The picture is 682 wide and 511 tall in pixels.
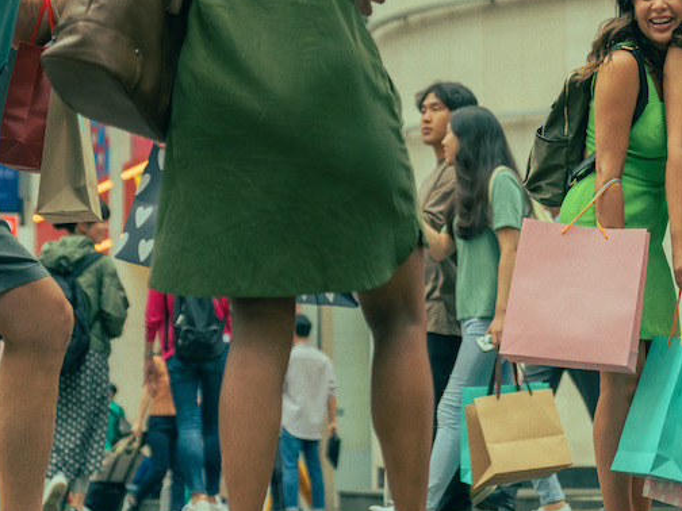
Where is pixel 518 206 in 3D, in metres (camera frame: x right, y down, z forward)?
(0.77, -0.21, 7.82)

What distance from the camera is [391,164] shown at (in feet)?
11.5

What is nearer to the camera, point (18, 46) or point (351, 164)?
point (351, 164)

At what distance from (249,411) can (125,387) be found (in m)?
24.8

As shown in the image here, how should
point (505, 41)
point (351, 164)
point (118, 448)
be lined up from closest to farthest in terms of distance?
point (351, 164) → point (118, 448) → point (505, 41)

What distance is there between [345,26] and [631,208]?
213 cm

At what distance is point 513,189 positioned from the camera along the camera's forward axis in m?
7.85

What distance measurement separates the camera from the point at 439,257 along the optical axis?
844 cm

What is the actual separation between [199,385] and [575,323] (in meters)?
5.88

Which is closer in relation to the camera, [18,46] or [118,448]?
[18,46]

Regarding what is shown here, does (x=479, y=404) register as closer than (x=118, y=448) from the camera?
Yes

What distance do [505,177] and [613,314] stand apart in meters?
3.08

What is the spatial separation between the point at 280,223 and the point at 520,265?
1.62 metres

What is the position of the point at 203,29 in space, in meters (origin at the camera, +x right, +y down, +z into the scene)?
(-0.26, -0.44, 3.51)

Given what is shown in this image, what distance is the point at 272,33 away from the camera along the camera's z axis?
3.45m

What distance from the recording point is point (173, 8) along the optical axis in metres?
3.56

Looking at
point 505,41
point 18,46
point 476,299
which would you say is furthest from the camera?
point 505,41

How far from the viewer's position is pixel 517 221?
780cm

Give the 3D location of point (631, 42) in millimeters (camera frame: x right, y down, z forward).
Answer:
(872, -639, 5403)

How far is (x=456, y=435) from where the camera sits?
309 inches

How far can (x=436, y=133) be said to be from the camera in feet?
27.3

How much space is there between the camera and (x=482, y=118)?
794 cm

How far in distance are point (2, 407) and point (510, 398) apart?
89.7 inches
